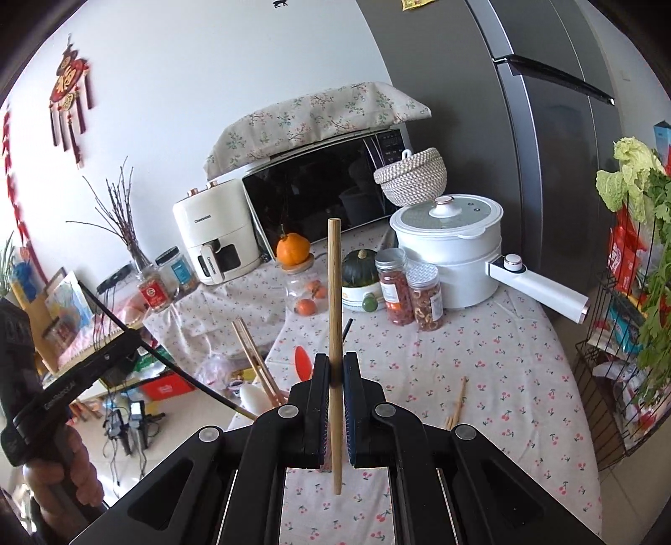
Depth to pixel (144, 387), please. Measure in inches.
~35.0 in
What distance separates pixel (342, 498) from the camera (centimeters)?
~26.0 cm
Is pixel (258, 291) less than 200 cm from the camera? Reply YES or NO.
YES
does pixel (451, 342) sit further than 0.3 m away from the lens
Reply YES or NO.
YES
